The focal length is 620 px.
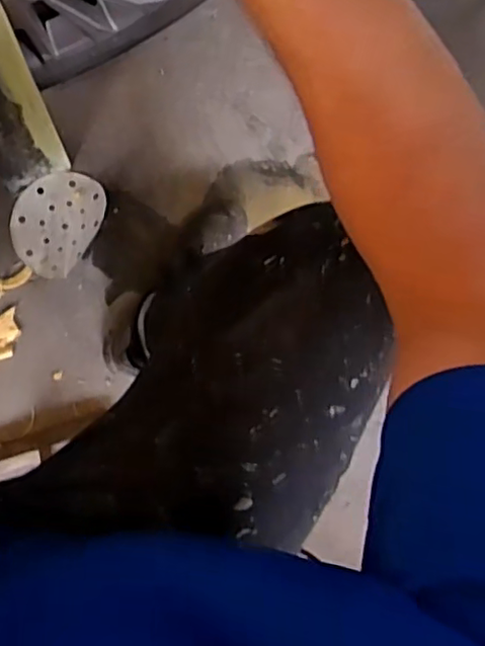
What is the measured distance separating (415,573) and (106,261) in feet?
2.12

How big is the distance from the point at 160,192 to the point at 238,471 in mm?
515

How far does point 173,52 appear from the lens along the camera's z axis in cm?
81.7

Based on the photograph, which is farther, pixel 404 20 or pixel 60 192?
pixel 60 192

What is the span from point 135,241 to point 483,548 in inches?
25.28

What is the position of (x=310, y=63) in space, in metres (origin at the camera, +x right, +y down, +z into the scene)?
(0.028, -0.111, 0.255)

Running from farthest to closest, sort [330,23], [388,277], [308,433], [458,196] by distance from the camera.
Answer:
[308,433], [388,277], [458,196], [330,23]

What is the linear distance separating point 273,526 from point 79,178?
21.41 inches

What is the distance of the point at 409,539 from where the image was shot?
0.896ft

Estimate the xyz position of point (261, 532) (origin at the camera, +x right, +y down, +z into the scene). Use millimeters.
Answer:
(10, 140, 451)

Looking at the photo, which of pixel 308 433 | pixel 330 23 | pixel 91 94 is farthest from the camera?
pixel 91 94

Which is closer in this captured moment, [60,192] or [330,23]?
[330,23]

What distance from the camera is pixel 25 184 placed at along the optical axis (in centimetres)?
77.4

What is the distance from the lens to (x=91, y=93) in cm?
79.5

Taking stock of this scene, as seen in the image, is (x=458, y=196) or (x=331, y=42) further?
(x=458, y=196)

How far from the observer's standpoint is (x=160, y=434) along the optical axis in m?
0.45

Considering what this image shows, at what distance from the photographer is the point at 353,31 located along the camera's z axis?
24.5cm

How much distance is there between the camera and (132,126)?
0.81 metres

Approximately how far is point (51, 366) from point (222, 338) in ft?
1.56

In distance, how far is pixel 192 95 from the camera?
84.1 centimetres

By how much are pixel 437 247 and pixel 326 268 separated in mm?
118

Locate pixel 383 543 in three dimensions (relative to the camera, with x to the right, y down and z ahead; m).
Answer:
(0.057, 0.090, 0.283)

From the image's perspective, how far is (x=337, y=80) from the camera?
259 mm
